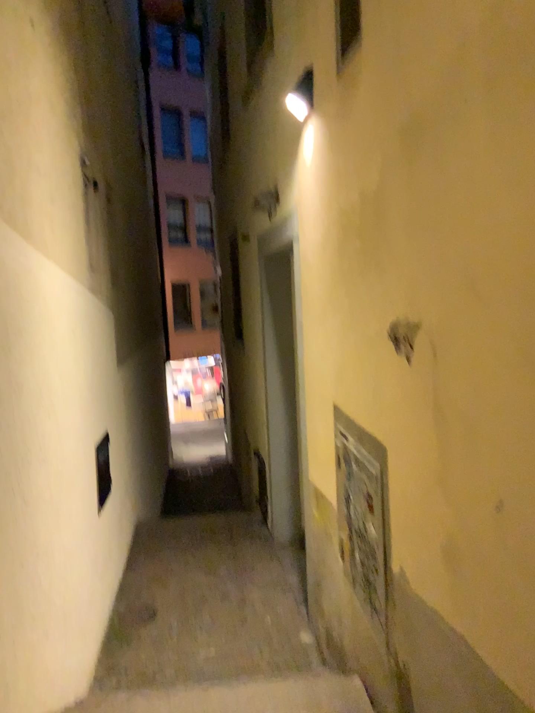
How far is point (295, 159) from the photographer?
388 cm

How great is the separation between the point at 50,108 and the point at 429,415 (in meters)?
2.69

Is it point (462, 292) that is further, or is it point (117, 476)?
point (117, 476)

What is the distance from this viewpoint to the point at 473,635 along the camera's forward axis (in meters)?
1.44

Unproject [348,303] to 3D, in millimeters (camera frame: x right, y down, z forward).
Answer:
(344, -189, 2486)

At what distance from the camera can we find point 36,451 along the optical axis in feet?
8.58

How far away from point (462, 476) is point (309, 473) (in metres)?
2.23

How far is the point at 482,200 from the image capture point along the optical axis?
1.29 metres

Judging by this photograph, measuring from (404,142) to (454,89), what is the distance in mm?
364

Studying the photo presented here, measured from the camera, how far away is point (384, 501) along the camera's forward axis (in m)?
2.12

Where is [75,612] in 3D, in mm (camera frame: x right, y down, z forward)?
(-1053, 1455, 3260)

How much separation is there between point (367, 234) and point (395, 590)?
4.17 feet

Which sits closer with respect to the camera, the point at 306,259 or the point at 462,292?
the point at 462,292

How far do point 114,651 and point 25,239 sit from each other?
2.97 m

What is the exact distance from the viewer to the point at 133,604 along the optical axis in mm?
4352

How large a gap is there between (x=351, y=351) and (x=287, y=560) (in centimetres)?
277

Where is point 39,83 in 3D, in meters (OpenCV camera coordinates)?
(-1.16, -1.36, 3.03)

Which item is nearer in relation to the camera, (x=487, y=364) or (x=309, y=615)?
(x=487, y=364)

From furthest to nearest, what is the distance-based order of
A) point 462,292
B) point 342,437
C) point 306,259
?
point 306,259 > point 342,437 > point 462,292

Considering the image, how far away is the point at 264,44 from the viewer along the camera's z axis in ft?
14.9

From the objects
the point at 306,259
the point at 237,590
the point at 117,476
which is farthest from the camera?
the point at 117,476

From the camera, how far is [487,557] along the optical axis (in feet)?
4.41

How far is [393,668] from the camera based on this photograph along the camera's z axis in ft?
6.95
